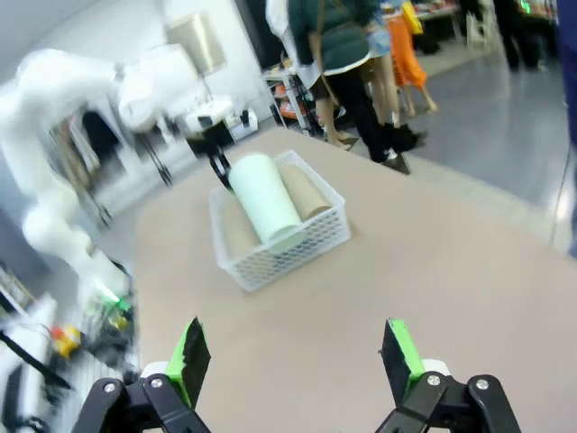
Q1. camera-to-spot at pixel [323, 359] minus camera-to-spot at pixel [507, 346]? Round it.
A1. 9 cm

Q2. The spot at pixel [246, 385] closer than the spot at pixel [409, 66]? Answer yes or no.
A2. Yes

Q3. Guess how far the spot at pixel [490, 172] is from the lens. Round it.
A3. 176 cm

Q4. Is the spot at pixel [119, 252] less than 200 cm out from the lens? Answer yes or no.
A4. No

